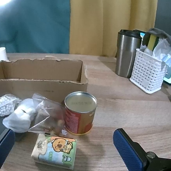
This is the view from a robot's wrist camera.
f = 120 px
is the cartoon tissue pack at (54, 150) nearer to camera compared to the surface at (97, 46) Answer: yes
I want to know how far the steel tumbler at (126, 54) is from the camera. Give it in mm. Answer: 387 mm
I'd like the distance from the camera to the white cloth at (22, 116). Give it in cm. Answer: 18.9 cm
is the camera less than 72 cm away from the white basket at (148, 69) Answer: yes
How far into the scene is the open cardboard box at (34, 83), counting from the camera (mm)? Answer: 225 mm
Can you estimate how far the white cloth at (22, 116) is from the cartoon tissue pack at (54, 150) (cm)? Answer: 8.7 cm
